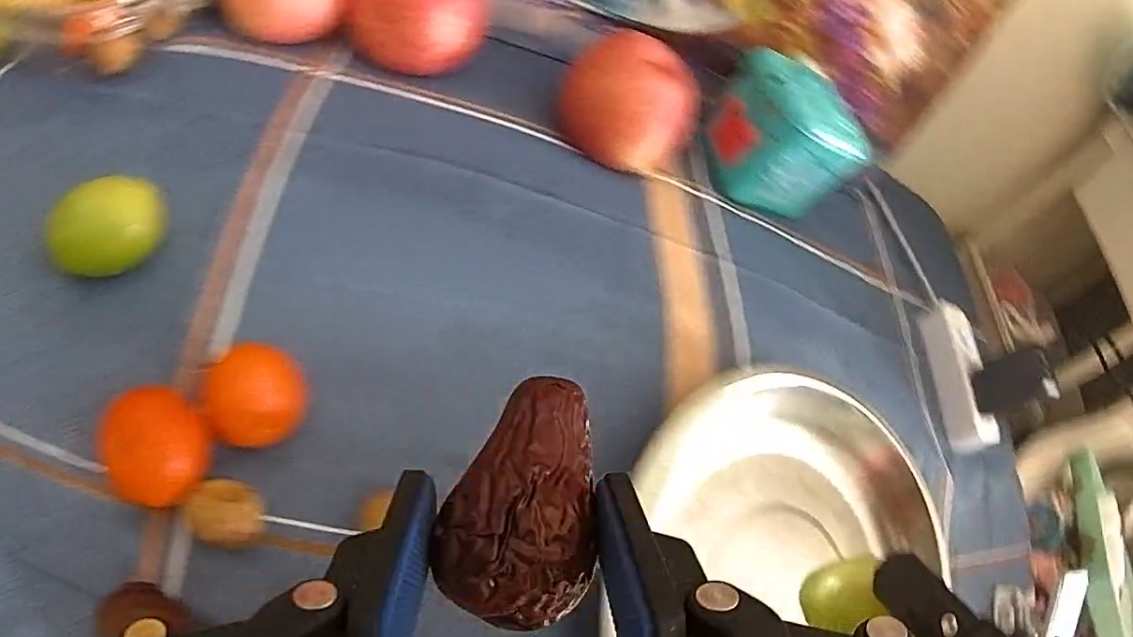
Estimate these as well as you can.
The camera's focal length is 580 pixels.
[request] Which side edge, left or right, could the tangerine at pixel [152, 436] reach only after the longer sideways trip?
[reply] right
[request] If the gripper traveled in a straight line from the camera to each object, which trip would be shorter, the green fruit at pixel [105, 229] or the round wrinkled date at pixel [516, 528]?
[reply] the round wrinkled date
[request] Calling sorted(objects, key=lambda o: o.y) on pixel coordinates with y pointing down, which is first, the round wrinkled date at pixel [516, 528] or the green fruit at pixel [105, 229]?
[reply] the green fruit
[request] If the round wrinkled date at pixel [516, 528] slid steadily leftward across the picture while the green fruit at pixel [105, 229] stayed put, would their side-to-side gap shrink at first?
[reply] yes
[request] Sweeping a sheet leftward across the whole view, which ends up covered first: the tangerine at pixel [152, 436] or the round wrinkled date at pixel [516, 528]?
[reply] the round wrinkled date
